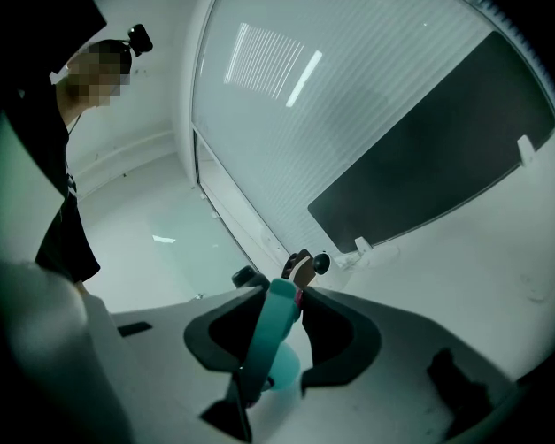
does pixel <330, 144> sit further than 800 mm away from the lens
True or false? False.
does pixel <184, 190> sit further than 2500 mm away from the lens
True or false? False.
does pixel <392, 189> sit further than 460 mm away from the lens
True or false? False.
